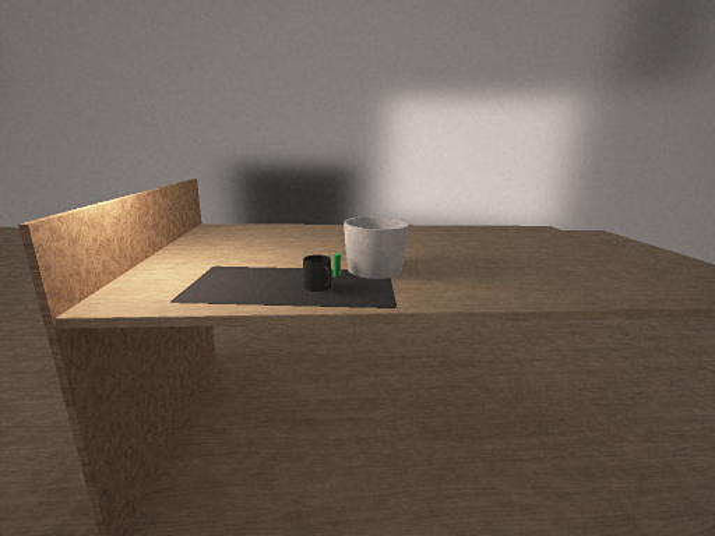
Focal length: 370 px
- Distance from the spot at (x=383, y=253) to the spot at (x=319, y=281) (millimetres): 227mm
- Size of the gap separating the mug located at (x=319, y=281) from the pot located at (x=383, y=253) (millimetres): 106mm
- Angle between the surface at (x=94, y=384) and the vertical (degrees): 0 degrees
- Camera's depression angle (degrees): 18 degrees
